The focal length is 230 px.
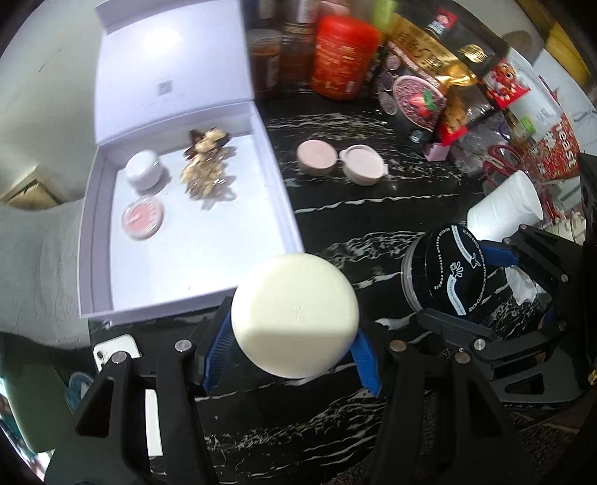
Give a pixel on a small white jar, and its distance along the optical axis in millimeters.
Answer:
(144, 174), 222 millimeters

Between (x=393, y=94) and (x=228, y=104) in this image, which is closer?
(x=228, y=104)

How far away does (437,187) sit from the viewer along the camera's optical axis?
31.5 centimetres

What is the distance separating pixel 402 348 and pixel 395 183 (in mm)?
283

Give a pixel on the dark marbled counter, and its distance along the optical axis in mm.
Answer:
[336, 209], 274 mm

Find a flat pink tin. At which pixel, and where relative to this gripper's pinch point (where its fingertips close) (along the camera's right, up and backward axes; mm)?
(144, 218), offset (-172, 59, -97)

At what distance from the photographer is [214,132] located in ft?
0.799

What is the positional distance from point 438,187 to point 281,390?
36.6 centimetres

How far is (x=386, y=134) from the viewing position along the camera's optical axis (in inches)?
13.50

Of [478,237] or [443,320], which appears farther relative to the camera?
[478,237]

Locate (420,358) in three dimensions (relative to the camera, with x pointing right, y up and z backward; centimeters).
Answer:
(4.6, -4.2, -6.4)

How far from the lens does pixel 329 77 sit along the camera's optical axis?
314mm

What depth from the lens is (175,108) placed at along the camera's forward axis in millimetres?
226

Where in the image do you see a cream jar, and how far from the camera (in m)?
(295, 317), 0.083 m

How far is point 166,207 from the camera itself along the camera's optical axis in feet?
0.805

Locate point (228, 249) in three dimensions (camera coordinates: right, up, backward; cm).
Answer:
(-6.7, -1.0, -23.7)

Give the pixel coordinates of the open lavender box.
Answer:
(187,239)

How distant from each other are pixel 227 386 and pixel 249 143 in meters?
0.297

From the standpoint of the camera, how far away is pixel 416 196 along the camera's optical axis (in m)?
0.300

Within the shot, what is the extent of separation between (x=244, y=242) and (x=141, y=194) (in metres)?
0.158

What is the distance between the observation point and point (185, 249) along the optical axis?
0.758 ft

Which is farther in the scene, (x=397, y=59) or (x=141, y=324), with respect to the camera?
(x=397, y=59)
